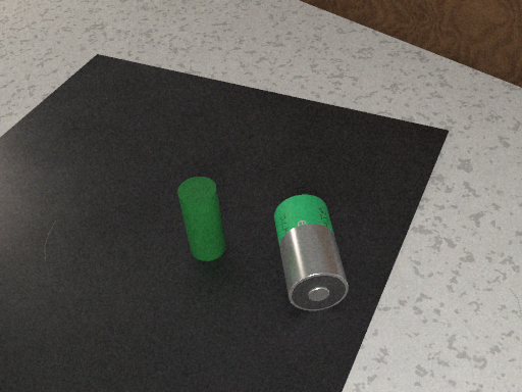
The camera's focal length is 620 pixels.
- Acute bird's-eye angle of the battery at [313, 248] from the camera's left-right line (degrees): 83
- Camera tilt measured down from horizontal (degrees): 44
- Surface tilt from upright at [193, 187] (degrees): 90
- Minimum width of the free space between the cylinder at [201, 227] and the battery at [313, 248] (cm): 3.2
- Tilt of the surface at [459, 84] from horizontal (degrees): 0
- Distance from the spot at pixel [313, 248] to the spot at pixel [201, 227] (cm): 6.7
